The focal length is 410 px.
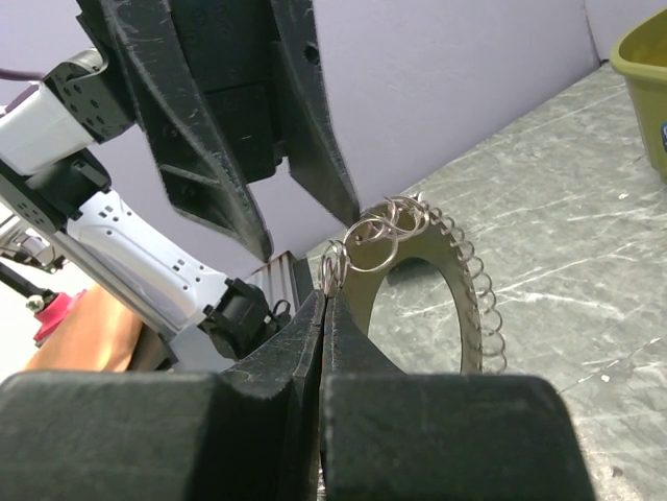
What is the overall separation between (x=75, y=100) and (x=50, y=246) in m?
0.718

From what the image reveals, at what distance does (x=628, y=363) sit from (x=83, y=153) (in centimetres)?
61.1

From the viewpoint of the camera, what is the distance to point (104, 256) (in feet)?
2.474

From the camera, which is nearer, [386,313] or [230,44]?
[230,44]

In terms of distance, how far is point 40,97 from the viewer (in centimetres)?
32.0

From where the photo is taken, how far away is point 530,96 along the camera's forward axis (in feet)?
2.649

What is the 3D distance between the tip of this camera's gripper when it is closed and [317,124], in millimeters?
79

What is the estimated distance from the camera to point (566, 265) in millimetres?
476

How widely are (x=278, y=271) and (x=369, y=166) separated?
0.278 m

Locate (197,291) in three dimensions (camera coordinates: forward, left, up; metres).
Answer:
(0.515, 0.181, -0.054)

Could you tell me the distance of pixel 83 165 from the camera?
0.475 m

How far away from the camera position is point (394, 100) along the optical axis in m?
0.761

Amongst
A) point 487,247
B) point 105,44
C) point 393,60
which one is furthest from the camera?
point 393,60

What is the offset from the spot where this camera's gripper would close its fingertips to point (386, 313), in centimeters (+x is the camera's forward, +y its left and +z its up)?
(42.8, -6.8, -7.3)

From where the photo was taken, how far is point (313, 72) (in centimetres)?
18.4

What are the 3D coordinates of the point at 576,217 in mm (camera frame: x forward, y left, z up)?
(521, -302, 40)

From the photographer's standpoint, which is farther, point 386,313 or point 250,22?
point 386,313

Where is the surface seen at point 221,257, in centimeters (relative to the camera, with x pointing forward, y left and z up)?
(84.6, 24.8, -1.8)

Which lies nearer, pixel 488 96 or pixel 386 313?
pixel 386 313

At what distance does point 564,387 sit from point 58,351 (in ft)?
3.201

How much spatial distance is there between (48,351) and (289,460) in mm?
1082

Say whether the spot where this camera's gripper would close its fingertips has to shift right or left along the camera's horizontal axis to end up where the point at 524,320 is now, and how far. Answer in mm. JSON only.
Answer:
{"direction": "right", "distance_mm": 208}

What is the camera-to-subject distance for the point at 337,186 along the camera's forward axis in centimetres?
18.0

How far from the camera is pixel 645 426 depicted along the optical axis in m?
0.322

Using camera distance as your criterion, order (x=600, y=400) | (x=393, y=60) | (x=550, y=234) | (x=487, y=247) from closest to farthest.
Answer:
(x=600, y=400), (x=550, y=234), (x=487, y=247), (x=393, y=60)

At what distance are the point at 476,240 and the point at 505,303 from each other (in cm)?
13.2

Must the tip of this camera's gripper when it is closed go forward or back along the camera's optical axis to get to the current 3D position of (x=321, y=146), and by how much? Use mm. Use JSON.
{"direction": "forward", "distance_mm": 32}
